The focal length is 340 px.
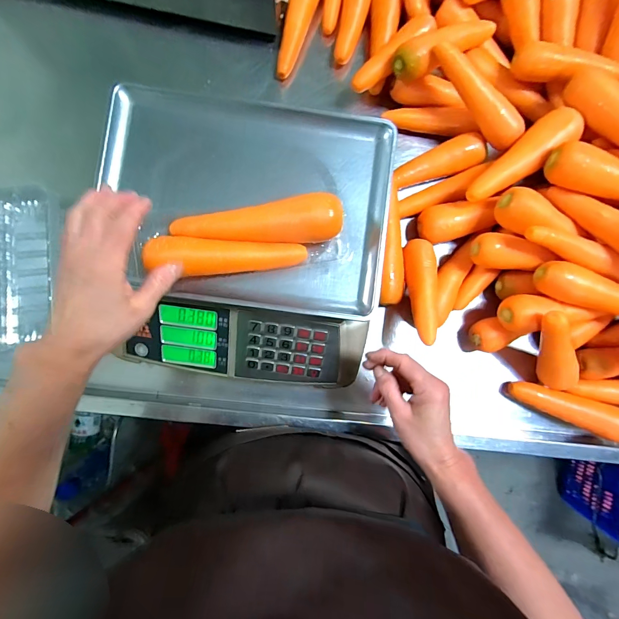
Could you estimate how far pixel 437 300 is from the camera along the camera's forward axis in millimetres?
459

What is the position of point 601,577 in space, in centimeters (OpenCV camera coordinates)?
(116.8, 107.1, 135.0)

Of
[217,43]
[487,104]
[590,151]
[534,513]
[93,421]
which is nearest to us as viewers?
[590,151]

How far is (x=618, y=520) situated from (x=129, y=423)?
150.3 centimetres

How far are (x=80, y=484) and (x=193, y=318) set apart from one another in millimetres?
627

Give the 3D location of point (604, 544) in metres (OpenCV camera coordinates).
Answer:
(0.967, 0.768, 1.106)

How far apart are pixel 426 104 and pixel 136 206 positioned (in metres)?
0.457

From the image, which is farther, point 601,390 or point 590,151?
point 601,390

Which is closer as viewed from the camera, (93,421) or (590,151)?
(590,151)

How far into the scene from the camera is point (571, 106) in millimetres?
468

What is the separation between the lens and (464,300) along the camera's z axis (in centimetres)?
49.4

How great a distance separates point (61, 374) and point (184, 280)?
0.153 meters

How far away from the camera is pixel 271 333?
0.433 metres

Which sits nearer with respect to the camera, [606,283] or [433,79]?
[606,283]

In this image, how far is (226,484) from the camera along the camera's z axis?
33.5 cm

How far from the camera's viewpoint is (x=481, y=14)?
0.537 m

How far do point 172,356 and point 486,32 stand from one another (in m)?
0.669

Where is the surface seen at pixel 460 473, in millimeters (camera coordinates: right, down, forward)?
(153, 166, 341)

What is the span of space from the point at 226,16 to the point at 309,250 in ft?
1.470

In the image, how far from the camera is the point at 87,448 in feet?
2.968

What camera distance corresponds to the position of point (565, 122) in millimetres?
460

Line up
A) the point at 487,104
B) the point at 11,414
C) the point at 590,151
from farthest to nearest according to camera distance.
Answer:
1. the point at 487,104
2. the point at 590,151
3. the point at 11,414

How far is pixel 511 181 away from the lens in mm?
452
